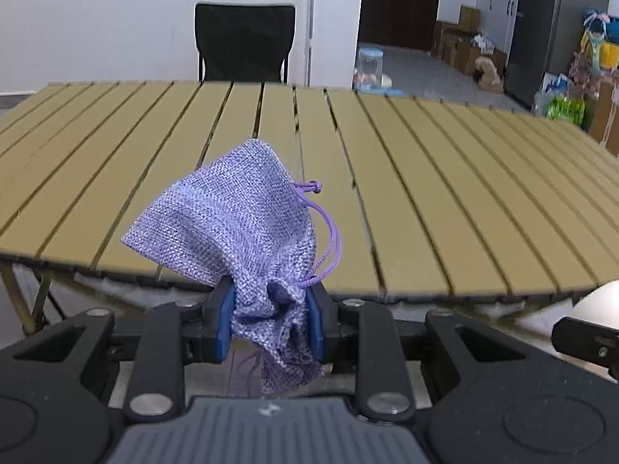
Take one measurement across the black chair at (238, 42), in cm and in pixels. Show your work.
Real size ≈ 34.9 cm
Edges: (195, 42), (291, 44)
Size in pixels = √((291 − 195)² + (44 − 42)²) = 96 px
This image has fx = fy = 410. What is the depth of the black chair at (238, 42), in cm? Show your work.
Distance = focal length × real size / size in pixels = 410 × 34.9 / 96 = 149.1 cm
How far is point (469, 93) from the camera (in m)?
2.804
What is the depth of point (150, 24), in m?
1.807
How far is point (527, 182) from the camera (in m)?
0.498
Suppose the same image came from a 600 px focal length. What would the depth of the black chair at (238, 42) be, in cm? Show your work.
Distance = focal length × real size / size in pixels = 600 × 34.9 / 96 = 218.1 cm
